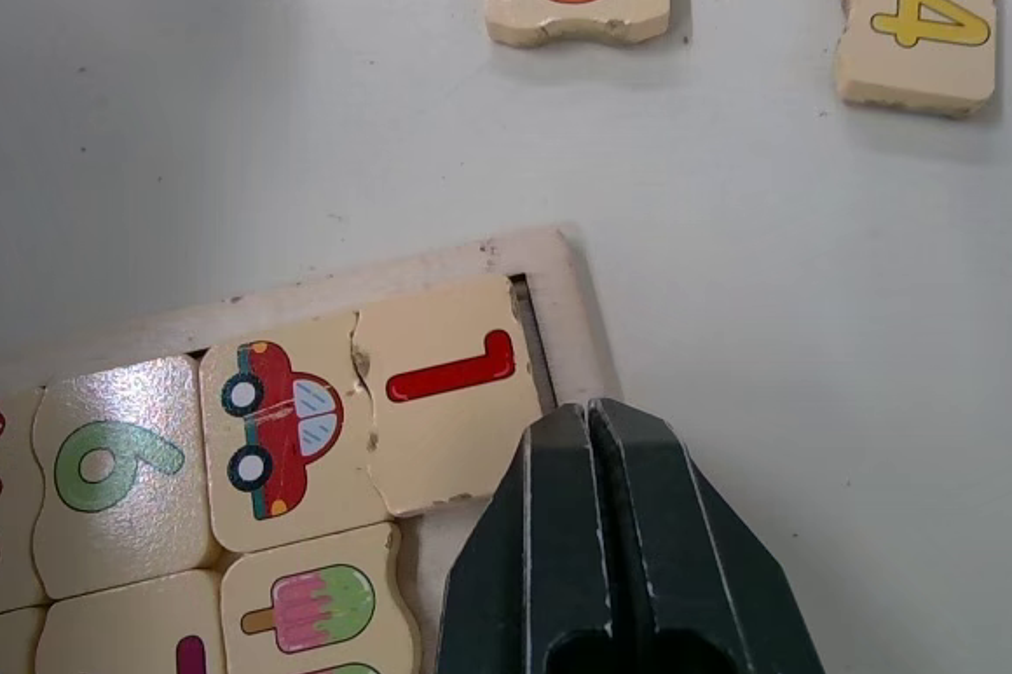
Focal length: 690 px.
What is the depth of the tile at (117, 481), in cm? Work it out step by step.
Actual size ≈ 3.5 cm
Opposite edges: (104, 372), (129, 582)
Size in the image = sqrt((129 - 104)^2 + (582 - 372)^2) = 211 px
Depth = focal length * actual size / size in the image = 690 * 3.5 / 211 = 11.4 cm
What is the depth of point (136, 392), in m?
0.11
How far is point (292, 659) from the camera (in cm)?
10.1
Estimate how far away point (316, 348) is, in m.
0.12
